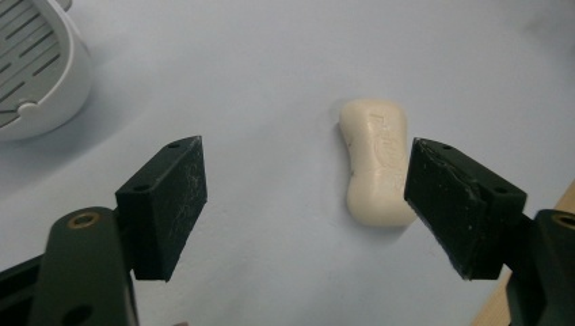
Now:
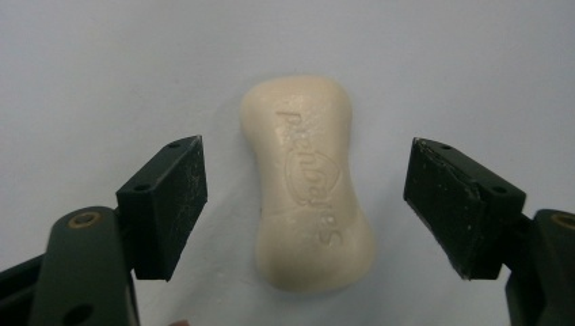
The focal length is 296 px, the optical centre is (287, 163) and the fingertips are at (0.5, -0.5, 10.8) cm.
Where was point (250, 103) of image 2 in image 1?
[351, 107]
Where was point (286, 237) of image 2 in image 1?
[375, 183]
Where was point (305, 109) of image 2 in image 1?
[386, 114]
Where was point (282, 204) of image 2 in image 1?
[372, 165]
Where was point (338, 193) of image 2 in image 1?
[404, 163]
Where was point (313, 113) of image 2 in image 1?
[390, 117]
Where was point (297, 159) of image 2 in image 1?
[381, 141]
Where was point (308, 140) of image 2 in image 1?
[388, 131]
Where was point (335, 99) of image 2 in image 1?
[400, 113]
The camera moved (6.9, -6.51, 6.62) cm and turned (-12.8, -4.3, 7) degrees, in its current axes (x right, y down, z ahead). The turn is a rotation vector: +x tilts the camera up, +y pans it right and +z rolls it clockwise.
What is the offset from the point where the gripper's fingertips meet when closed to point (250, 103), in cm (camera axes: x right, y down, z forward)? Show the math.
In image 1: (351, 107)
Lens distortion: small
Corrected for the turn = (351, 107) rotated by (12.8, 4.3, -7) degrees = (368, 23)
Parallax in x = 368 − 250 = 118 px
Pixels from centre = 368 − 287 = 81 px
Depth = (focal length × move right − pixels from centre × move ahead) ÷ parallax = (296 × 6.9 − 81 × 6.62) ÷ 118 = (2042.4 − 536.22) ÷ 118 = 1506.18 ÷ 118 = 12.8 cm
Right of the camera = (x − centre x) × depth ÷ focal length = (250 − 287) × 12.8 ÷ 296 = -1.6 cm
Down from the camera = (y − centre y) × depth ÷ focal length = (103 − 163) × 12.8 ÷ 296 = -2.6 cm
From the fingertips = (right, down, depth) − fingertips = (-1.6, -2.6, 12.8) − (0.5, -0.5, 10.8) = (-2.1, -2.1, 2.0) cm
Between the fingers? no
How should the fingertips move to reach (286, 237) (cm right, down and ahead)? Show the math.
In image 1: (375, 183)
Lens distortion: small
Corrected for the turn = (375, 183) rotated by (12.8, 4.3, -7) degrees = (399, 103)
Parallax in y = 103 − 237 = -134 px
Pixels from centre = 103 − 163 = -60 px
Depth = (focal length × move down − pixels from centre × move ahead) ÷ parallax = (296 × (-6.51) − (-60) × 6.62) ÷ (-134) = (-1926.96 − (-397.2)) ÷ (-134) = -1529.76 ÷ (-134) = 11.4 cm
Right of the camera = (x − centre x) × depth ÷ focal length = (286 − 287) × 11.4 ÷ 296 = 0.0 cm
Down from the camera = (y − centre y) × depth ÷ focal length = (237 − 163) × 11.4 ÷ 296 = 2.9 cm
From the fingertips = (right, down, depth) − fingertips = (0.0, 2.9, 11.4) − (0.5, -0.5, 10.8) = (-0.5, 3.4, 0.6) cm
Between the fingers? no
